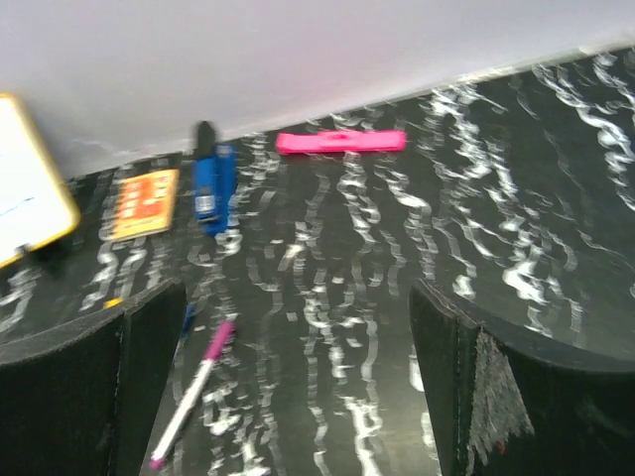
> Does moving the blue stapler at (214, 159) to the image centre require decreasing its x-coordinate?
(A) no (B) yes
A
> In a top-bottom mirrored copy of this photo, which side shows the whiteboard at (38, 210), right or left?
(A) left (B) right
A
